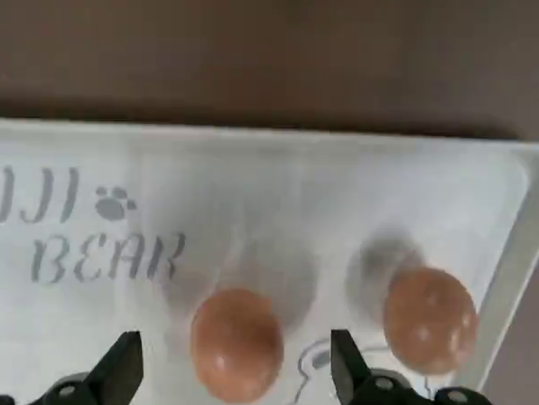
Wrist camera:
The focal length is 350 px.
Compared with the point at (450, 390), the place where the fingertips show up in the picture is higher.
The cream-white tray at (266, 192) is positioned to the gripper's right.
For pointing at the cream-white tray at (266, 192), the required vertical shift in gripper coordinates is up.
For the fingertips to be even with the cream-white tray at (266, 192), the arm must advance 0.008 m.
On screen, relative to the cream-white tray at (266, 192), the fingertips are lower.
